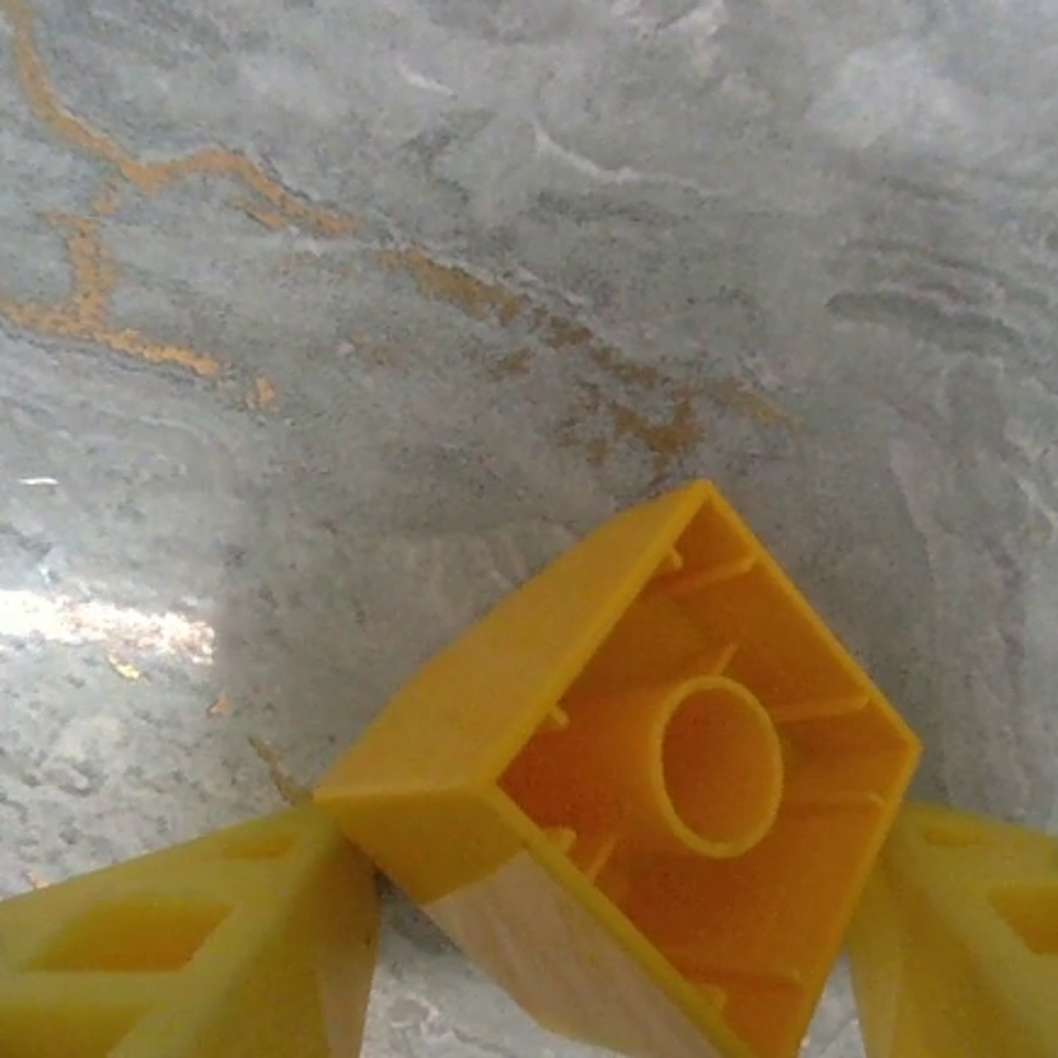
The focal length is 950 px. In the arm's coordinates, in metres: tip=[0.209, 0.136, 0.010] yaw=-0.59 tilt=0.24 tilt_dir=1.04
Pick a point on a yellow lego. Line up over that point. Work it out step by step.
Yellow lego: pixel (636, 789)
Where the gripper would land: (609, 834)
Gap right in the image ≈ 0.002 m
Gap up in the image ≈ 0.017 m
Image right, in the arm's axes = (cos(yaw), sin(yaw)) = (cos(-0.59), sin(-0.59)) = (0.831, -0.556)
Image up, in the arm's axes = (-sin(yaw), cos(yaw)) = (0.556, 0.831)
Move = gap right × image right + gap up × image up = 0.002 × (0.831, -0.556) + 0.017 × (0.556, 0.831) = (0.011, 0.013) m
Goal = tip + move = (0.209, 0.136) + (0.011, 0.013) = (0.220, 0.149) m
Length of the move = √(0.011² + 0.013²) = 0.017 m
Lined up to begin with (within 0.02 m)? 0.017 < 0.02, so yes
